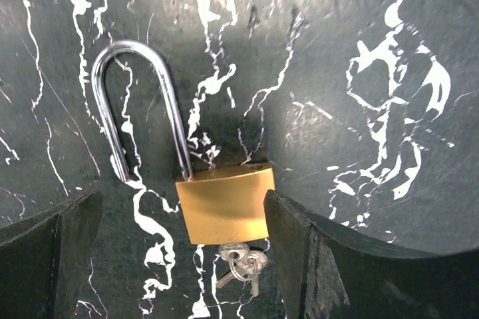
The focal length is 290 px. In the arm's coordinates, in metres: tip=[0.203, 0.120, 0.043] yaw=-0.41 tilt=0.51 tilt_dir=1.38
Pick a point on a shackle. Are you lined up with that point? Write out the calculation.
Shackle: at (125, 46)
Where the gripper would land: (187, 179)
Offset right in the image ≈ -0.034 m
Offset up in the image ≈ 0.073 m
Image right, in the arm's axes = (cos(yaw), sin(yaw)) = (cos(-0.41), sin(-0.41)) = (0.917, -0.399)
Image up, in the arm's axes = (-sin(yaw), cos(yaw)) = (0.399, 0.917)
Move = offset right × image right + offset up × image up = -0.034 × (0.917, -0.399) + 0.073 × (0.399, 0.917) = (-0.002, 0.081) m
New position = tip + move = (0.203, 0.120) + (-0.002, 0.081) = (0.201, 0.201) m
Length of the move = √((-0.002)² + 0.081²) = 0.081 m
Lined up (within 0.02 m)? 0.081 ≥ 0.02, so no
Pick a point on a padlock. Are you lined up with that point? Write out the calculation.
Padlock: at (221, 194)
Where the gripper would land: (187, 179)
Offset right in the image ≈ 0.019 m
Offset up in the image ≈ -0.007 m
Image right, in the arm's axes = (cos(yaw), sin(yaw)) = (cos(-0.41), sin(-0.41)) = (0.917, -0.399)
Image up, in the arm's axes = (-sin(yaw), cos(yaw)) = (0.399, 0.917)
Move = offset right × image right + offset up × image up = 0.019 × (0.917, -0.399) + (-0.007) × (0.399, 0.917) = (0.015, -0.014) m
New position = tip + move = (0.203, 0.120) + (0.015, -0.014) = (0.218, 0.106) m
Length of the move = √(0.015² + (-0.014)²) = 0.021 m
Lined up (within 0.02 m)? 0.021 ≥ 0.02, so no
